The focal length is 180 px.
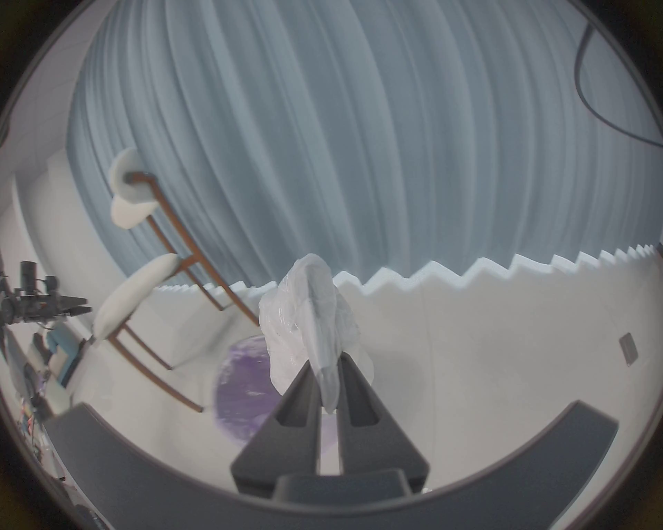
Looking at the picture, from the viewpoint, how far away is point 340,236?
0.64m

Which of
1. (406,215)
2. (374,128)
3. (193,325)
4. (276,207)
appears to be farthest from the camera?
(193,325)

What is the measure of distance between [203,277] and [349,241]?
98.9cm

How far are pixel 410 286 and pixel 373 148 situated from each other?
492mm

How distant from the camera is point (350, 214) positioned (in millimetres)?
534

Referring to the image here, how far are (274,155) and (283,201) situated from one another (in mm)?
153

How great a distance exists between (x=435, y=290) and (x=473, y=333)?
0.20 m

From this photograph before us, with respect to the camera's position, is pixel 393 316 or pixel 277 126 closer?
pixel 277 126

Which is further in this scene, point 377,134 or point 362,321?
point 362,321

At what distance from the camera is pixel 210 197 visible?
0.62 meters

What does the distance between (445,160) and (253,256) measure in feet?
2.72

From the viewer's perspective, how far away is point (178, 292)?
1.20 metres

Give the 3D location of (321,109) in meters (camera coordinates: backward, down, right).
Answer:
(-0.372, -0.402, -0.022)

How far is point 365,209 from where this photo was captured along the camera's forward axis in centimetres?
54.5

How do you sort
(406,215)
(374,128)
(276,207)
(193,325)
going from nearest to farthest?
(374,128) → (406,215) → (276,207) → (193,325)

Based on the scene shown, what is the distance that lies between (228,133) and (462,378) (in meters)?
1.04

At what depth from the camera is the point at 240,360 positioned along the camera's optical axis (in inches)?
12.89

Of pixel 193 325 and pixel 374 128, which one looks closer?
pixel 374 128

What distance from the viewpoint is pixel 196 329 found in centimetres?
80.6

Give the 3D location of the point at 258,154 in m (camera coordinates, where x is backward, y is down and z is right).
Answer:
(-0.493, -0.353, -0.229)

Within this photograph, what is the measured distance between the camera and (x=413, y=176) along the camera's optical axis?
43.0 centimetres

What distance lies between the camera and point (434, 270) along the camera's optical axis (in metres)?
0.65

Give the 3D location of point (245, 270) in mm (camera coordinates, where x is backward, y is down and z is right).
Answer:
(-837, 23, -421)
